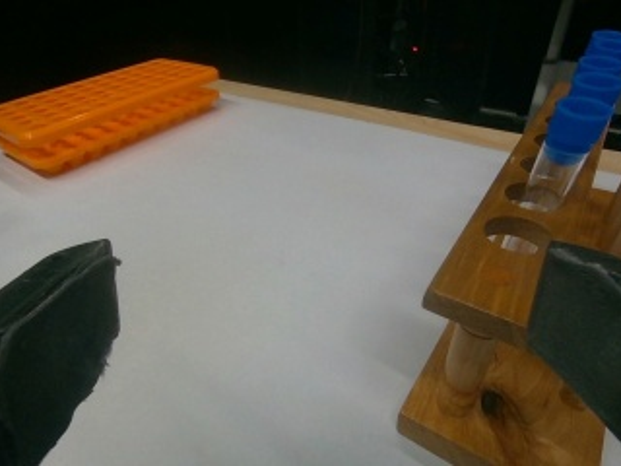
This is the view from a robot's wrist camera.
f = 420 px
If the robot picked up the blue cap at (581,119), which horizontal direction would it need to carry it to reach the orange rack at (66,125)? -> left
Tell me which way the wooden tube rack at (521,422) should move sideways to be centred in the frame. -> left
Hey, in this wrist-cam shot, is the wooden tube rack at (521,422) down or up from the blue cap at (581,119)? -> down
Assess: is the blue cap at (581,119) too wide for a finger spread of 2.9cm? -> no
Is the blue cap at (581,119) supposed to come closer to the camera or go farther from the camera to get to the orange rack at (66,125)? -> farther
Is the orange rack at (66,125) supposed to come closer to the camera or go farther from the camera to get to the wooden tube rack at (521,422)? -> closer
